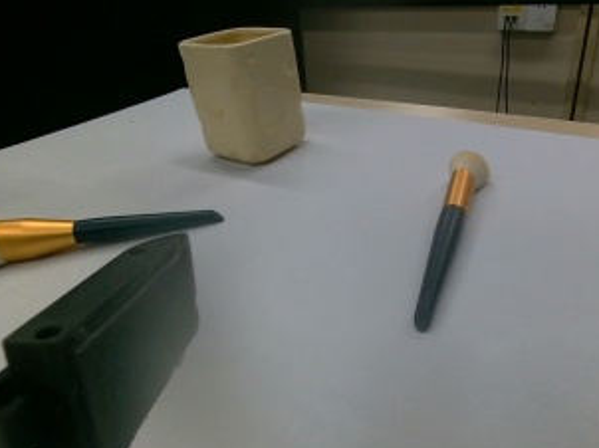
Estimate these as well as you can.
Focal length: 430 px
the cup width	9.6 cm
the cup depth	35.3 cm
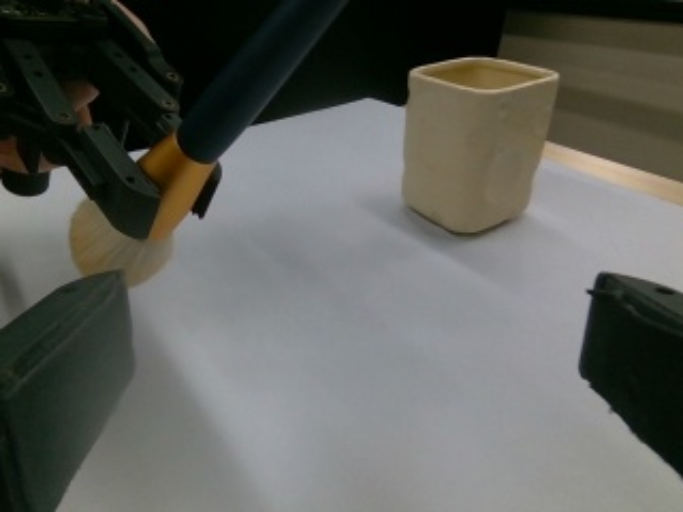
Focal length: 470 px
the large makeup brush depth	15.6 cm
